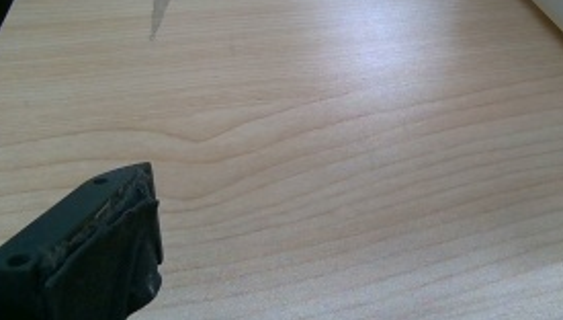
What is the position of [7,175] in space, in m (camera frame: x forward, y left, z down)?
(0.159, 0.093, 0.005)

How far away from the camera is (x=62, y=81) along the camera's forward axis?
19.3 centimetres

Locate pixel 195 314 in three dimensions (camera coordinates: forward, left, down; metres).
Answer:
(0.120, 0.023, 0.042)

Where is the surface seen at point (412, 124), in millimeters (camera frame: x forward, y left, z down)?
(162, -49, -13)

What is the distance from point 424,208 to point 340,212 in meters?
0.03

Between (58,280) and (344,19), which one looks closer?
(58,280)

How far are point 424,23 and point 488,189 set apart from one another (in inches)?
3.89

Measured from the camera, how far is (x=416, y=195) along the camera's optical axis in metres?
0.14

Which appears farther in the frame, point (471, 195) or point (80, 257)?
point (471, 195)

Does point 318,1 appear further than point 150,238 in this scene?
Yes

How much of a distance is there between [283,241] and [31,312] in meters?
0.08

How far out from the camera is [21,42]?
8.41 inches

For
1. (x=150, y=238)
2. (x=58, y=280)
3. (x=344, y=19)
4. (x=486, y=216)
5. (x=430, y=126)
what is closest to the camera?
(x=58, y=280)

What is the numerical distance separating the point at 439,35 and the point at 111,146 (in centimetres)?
14.6

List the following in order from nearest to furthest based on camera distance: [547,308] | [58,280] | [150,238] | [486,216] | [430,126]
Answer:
[58,280], [150,238], [547,308], [486,216], [430,126]

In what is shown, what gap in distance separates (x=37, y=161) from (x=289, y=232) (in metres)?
0.09

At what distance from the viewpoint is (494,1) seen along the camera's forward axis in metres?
0.21

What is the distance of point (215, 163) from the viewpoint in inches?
6.15

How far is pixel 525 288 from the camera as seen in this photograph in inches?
4.59

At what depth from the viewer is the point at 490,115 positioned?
16.2 centimetres

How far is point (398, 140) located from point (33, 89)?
5.81 inches

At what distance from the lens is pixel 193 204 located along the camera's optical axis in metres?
0.14

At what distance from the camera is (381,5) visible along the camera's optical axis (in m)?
0.22
